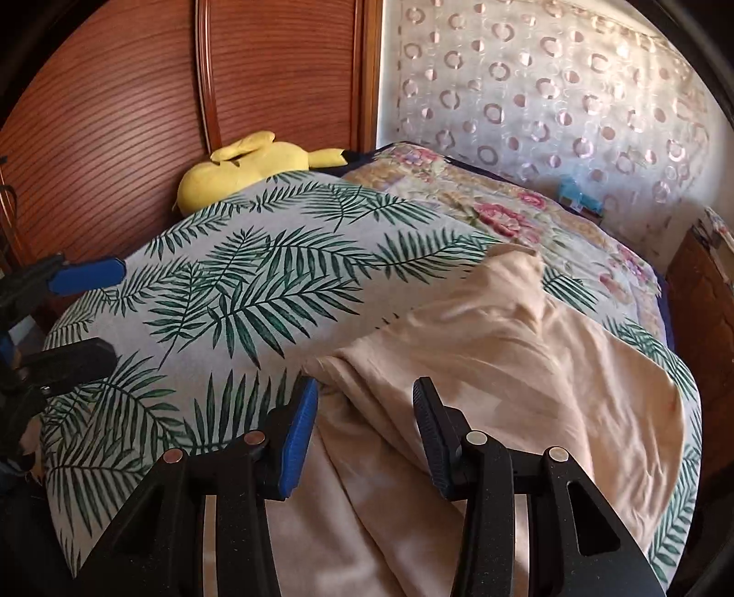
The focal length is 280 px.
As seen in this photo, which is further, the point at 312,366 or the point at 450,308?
the point at 450,308

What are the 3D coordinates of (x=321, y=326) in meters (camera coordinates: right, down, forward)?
(-0.028, 0.009, 0.179)

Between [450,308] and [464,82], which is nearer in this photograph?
[450,308]

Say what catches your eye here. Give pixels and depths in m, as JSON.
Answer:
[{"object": "rumpled peach-beige cotton garment", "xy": [514, 349], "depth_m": 0.133}]

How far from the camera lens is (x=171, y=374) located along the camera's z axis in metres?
0.147

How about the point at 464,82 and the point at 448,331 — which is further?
the point at 464,82

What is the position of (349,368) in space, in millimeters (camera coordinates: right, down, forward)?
(-7, 27, 134)

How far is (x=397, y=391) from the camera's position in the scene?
0.120m

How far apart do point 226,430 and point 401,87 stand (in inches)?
86.85

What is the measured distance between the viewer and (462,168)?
44.73 inches

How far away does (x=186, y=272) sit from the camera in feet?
0.698

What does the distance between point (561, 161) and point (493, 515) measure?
1.955 meters

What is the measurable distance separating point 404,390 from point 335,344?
0.203ft

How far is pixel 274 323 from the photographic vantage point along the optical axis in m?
0.178

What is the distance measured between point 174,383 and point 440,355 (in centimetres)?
15.9

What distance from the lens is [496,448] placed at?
0.222 ft

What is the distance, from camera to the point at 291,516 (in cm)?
9.7

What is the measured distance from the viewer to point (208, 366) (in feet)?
0.506
